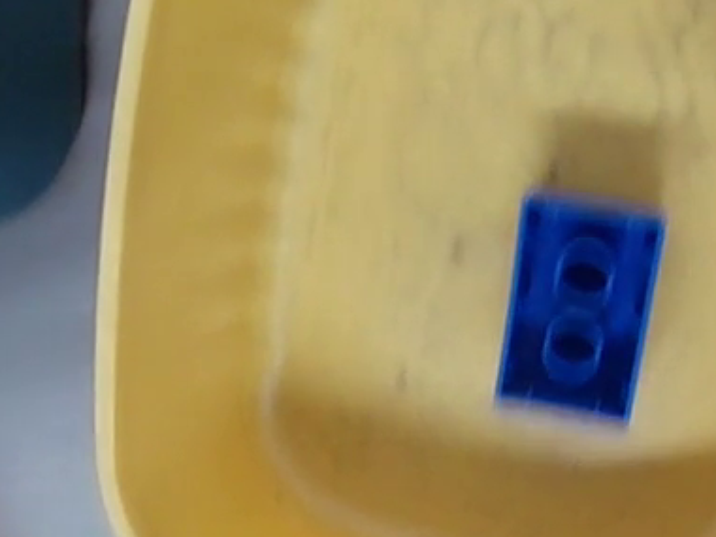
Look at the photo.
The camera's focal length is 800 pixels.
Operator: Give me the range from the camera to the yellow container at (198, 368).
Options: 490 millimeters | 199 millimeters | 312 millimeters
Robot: 199 millimeters
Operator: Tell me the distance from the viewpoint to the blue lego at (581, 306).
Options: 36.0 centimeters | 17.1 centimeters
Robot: 17.1 centimeters
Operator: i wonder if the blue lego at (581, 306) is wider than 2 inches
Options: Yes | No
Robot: No
